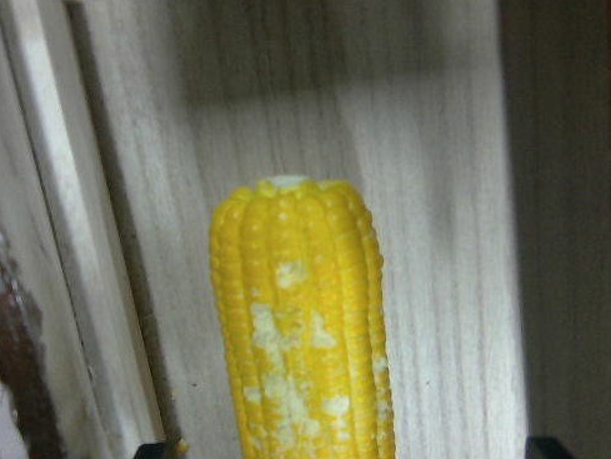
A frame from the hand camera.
Depth difference? the spot at column 414, row 208 vs. the spot at column 125, row 10. Give it in mm. Leave out the unit.
29
Depth difference? the spot at column 549, row 71 vs. the spot at column 55, row 149. Give it in mm. Leave out the unit.
56
Depth difference? the spot at column 434, row 294 vs. the spot at column 273, row 393. Give it in mm. Leave out the unit.
53
